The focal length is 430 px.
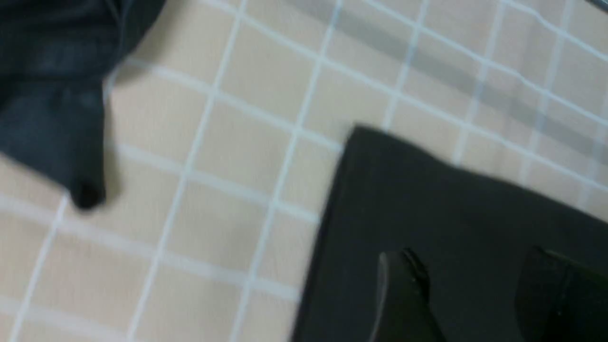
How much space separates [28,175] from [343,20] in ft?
0.557

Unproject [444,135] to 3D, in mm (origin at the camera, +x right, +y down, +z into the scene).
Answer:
(79, -23, 243)

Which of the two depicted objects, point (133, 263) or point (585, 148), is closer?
point (133, 263)

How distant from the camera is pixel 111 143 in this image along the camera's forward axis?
0.650 feet

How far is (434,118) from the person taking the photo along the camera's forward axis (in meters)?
0.242

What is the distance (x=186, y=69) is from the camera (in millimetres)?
208

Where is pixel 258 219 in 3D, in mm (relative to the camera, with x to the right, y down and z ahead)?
(-23, 22, 213)

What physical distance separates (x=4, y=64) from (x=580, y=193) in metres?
0.313

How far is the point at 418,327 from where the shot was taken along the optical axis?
84 mm

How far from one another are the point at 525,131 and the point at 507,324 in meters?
0.113

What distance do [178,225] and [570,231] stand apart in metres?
0.226

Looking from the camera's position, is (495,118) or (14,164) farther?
(495,118)

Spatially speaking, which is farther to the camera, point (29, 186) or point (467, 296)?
point (467, 296)

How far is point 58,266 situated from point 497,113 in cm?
24.2

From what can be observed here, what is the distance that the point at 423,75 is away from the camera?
241 millimetres

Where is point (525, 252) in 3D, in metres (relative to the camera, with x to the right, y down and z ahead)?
(0.128, 0.045, 0.251)

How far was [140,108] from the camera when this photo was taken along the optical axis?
0.665 ft

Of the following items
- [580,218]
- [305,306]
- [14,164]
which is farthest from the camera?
[580,218]

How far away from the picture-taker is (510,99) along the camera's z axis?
25.4 cm

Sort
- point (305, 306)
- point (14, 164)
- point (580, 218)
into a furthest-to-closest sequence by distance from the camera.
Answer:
point (580, 218), point (305, 306), point (14, 164)

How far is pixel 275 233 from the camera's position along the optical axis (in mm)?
216

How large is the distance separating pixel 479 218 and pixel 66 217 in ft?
0.696

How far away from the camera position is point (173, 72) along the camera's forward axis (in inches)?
8.12
